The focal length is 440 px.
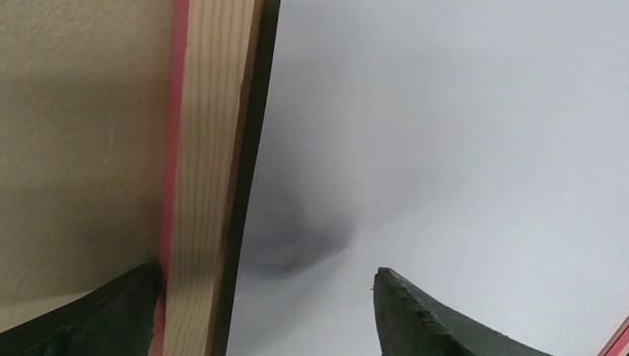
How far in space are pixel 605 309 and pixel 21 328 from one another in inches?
13.56

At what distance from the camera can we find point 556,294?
263mm

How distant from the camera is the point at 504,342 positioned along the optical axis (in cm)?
8.7

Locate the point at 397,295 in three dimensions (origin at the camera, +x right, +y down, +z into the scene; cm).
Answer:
(2.2, 3.2, 11.9)

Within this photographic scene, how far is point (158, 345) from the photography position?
147mm

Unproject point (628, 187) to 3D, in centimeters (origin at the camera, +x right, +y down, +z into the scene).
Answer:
(16.0, 0.5, 23.2)

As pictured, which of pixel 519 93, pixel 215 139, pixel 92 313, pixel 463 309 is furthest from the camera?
pixel 463 309

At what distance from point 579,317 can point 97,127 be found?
0.313 meters

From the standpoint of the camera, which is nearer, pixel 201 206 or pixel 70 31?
pixel 70 31

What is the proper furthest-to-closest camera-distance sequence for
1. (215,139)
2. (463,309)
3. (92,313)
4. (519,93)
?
(463,309)
(519,93)
(215,139)
(92,313)

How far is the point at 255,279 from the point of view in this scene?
0.161 meters

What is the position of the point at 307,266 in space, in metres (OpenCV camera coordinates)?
(-0.003, 0.034, 0.169)

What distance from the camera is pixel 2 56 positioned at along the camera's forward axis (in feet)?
0.323

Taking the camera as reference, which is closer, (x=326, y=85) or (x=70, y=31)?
(x=70, y=31)

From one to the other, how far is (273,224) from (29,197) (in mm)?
74

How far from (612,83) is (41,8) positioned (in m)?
0.202

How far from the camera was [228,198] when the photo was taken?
132 mm

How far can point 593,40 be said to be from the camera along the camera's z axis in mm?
168

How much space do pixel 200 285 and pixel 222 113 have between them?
2.32 inches

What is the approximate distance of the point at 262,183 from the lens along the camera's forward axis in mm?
140

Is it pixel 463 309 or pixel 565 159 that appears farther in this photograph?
pixel 463 309

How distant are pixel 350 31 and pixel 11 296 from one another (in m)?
0.130

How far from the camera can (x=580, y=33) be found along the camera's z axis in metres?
0.163
